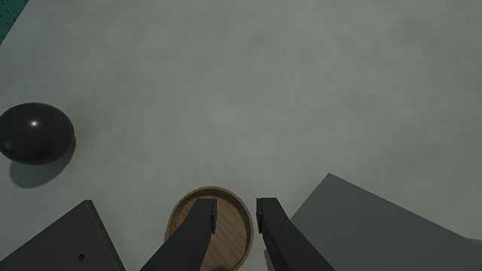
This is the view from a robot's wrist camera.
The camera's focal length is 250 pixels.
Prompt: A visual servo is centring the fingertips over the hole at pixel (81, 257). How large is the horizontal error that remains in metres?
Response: roughly 0.148 m

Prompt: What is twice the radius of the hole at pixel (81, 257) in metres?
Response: roughly 0.006 m

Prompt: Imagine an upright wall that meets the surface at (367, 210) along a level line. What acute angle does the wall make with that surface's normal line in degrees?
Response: roughly 46 degrees

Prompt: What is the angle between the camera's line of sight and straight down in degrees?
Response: roughly 19 degrees

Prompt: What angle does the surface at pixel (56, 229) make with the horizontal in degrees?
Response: roughly 0 degrees

